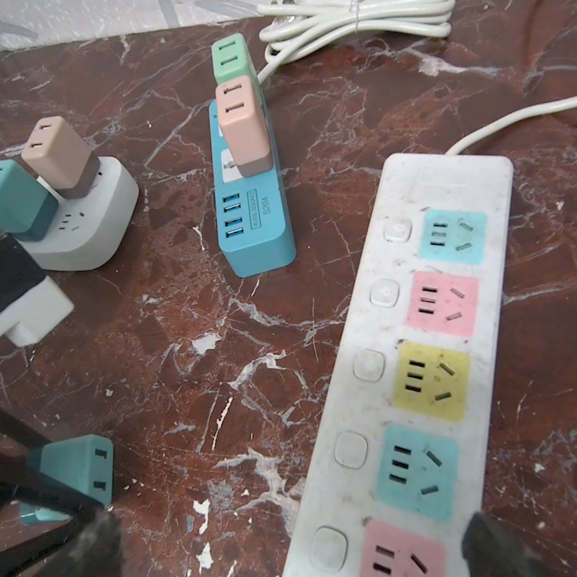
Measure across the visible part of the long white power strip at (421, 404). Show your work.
Physical span ≈ 7.9 cm
Edges: (327, 395), (490, 411)
Span in pixels = √((490 − 327)² + (411 − 395)²) = 164 px
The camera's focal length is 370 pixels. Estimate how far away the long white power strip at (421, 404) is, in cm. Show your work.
Depth = focal length × physical span ÷ span in pixels = 370 × 7.9 ÷ 164 = 17.8 cm
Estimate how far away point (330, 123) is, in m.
0.324
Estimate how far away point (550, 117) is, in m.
0.271
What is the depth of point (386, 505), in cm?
17.2
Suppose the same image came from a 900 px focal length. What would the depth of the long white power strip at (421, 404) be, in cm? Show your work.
Depth = focal length × physical span ÷ span in pixels = 900 × 7.9 ÷ 164 = 43.4 cm
